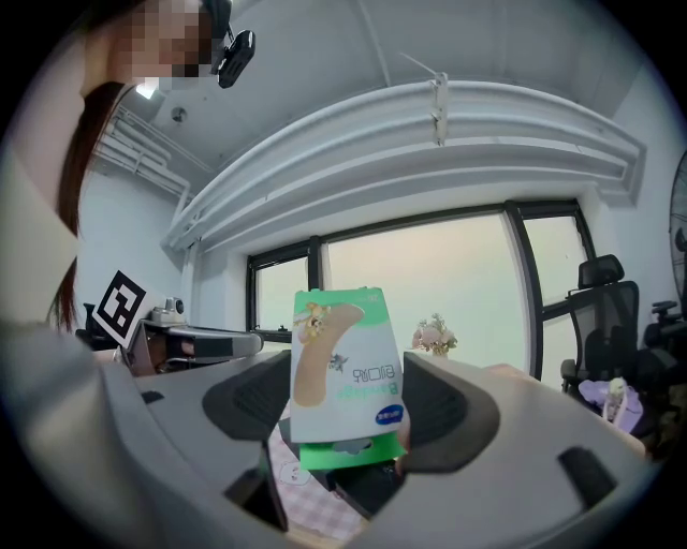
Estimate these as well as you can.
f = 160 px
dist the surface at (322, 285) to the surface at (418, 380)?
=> around 52.8 inches
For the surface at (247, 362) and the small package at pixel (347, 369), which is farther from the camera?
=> the small package at pixel (347, 369)
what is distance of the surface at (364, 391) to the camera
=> around 3.2 inches
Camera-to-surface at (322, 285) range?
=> around 54.6 inches
